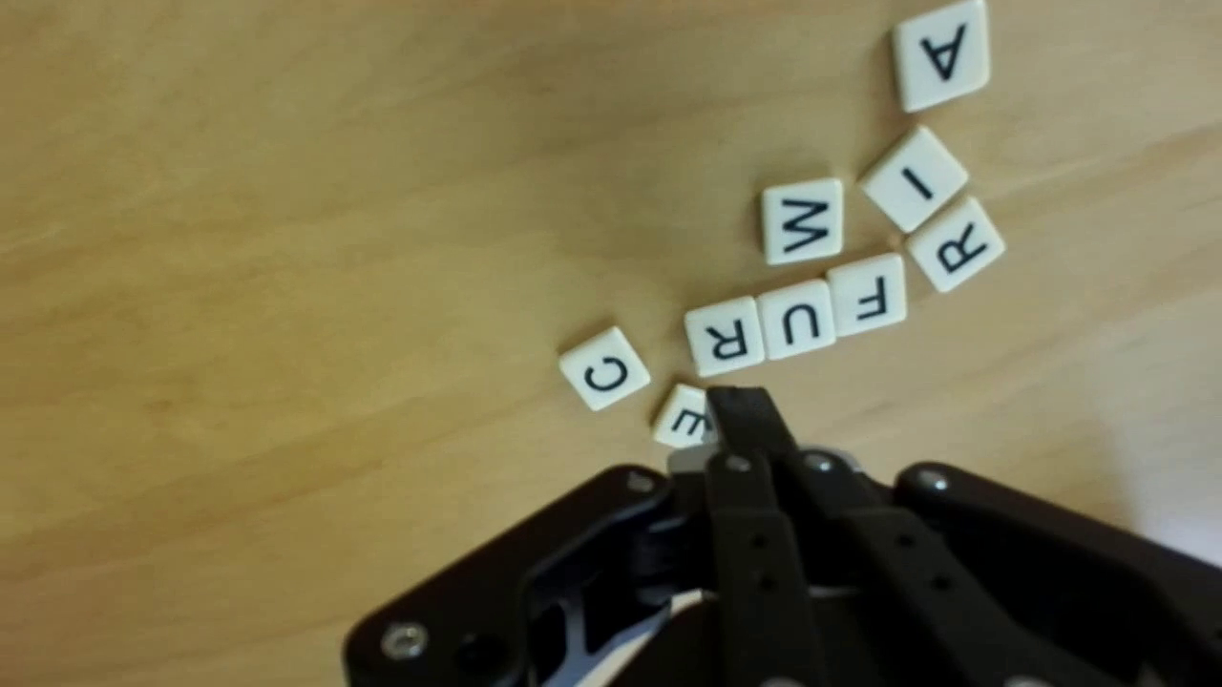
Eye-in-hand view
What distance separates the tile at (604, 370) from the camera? 18.5 cm
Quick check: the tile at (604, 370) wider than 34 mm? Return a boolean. false
